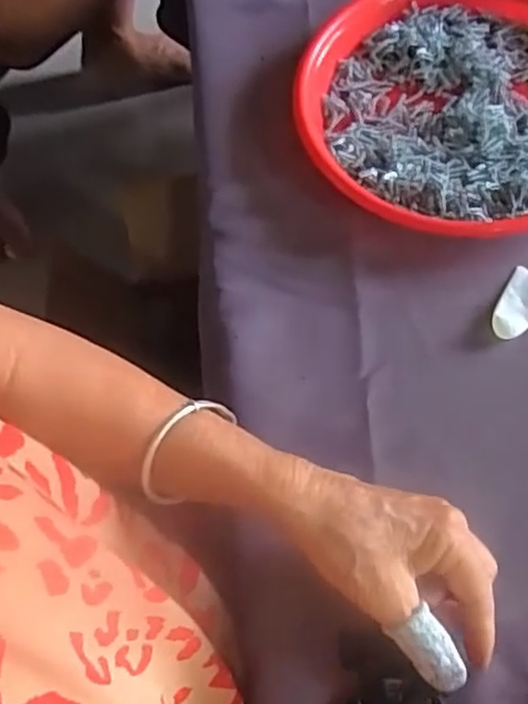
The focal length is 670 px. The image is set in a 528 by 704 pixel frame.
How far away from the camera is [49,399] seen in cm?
33.6

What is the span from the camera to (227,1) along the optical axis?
23.81 inches

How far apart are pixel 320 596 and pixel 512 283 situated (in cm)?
23.9

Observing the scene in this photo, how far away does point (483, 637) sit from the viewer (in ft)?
1.015

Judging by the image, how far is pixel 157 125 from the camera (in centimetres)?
125.4

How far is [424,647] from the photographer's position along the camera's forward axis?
0.295 meters

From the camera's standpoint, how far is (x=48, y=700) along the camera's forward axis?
233mm

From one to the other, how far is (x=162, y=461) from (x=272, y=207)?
0.222 metres

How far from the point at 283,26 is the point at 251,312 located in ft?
0.876

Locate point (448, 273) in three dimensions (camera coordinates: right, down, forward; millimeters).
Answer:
(129, -51, 443)

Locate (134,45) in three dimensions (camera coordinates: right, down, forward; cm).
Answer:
(-18.2, -48.8, 124.3)

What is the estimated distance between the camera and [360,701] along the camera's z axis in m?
0.329

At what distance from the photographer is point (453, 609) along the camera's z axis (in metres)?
0.332

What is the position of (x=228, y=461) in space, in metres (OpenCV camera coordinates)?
(-0.012, 0.054, 0.324)

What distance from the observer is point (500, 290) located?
0.432 metres
